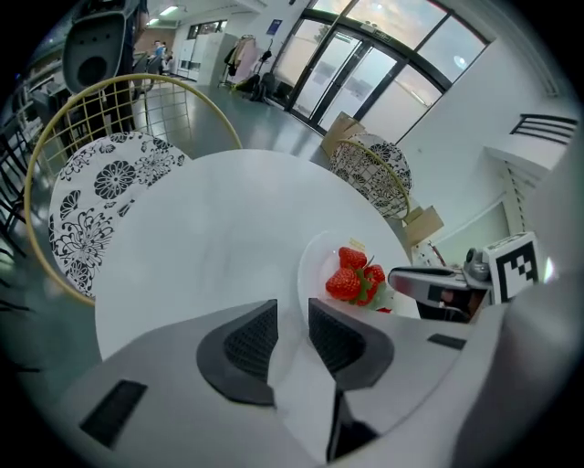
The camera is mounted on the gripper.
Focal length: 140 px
Q: Work out how far the spot at pixel (177,183) is from the spot at pixel (315,125). Give it in m.
A: 3.68
Q: What's the distance to the spot at pixel (180,223) from the camera position? Give it in m.
A: 0.11
Q: Is the spot at pixel (329,122) more than 2m from where the picture was taken? Answer yes or no.
A: yes
Q: Depth reading at the spot at pixel (409,245)? Give it in m.
A: 2.56
Q: The spot at pixel (252,132) to the spot at pixel (180,223), how far? Give it in m.
A: 2.42
